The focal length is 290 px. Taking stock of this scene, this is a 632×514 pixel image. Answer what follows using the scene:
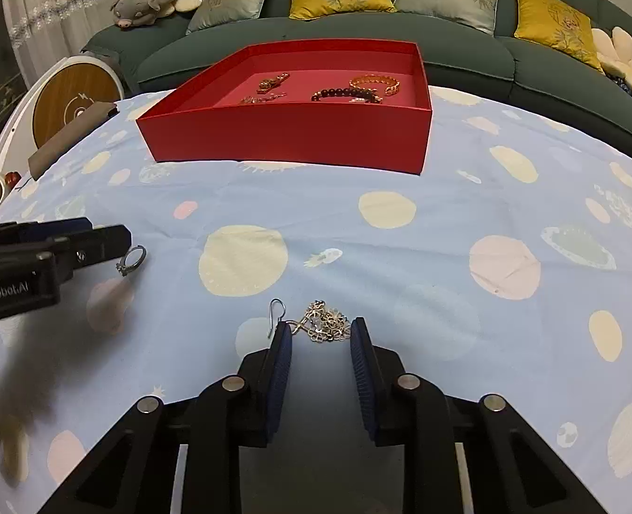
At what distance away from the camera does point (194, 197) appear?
0.19 m

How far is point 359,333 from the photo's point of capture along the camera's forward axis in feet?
0.36

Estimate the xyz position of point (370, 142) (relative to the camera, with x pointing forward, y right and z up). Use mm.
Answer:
(172, 35, 73)

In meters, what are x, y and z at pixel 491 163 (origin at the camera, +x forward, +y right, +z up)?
(0.188, 0.137, 0.073)

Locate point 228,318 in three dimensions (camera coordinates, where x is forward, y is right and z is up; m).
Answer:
(0.133, -0.042, -0.030)

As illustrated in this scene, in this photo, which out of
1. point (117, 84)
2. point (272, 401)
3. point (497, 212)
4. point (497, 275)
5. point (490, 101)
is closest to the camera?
point (272, 401)

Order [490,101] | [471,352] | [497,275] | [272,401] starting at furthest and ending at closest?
1. [490,101]
2. [497,275]
3. [471,352]
4. [272,401]

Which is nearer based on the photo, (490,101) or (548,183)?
(548,183)

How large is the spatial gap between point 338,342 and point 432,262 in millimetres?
64

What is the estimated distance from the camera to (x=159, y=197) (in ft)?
0.65

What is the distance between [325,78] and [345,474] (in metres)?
0.38

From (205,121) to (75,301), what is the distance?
16.1 centimetres

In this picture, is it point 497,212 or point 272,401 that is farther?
point 497,212

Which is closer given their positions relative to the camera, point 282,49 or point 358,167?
point 358,167

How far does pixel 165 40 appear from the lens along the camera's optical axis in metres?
0.91

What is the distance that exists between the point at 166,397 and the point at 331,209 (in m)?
0.14

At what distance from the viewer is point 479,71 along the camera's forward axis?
574mm

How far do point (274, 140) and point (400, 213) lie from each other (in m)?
0.10

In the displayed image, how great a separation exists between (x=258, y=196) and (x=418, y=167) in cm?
10.8

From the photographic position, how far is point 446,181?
0.18 m

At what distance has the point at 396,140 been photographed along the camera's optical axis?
165 mm

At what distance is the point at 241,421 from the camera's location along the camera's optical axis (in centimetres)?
6.5

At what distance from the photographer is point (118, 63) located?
0.81m
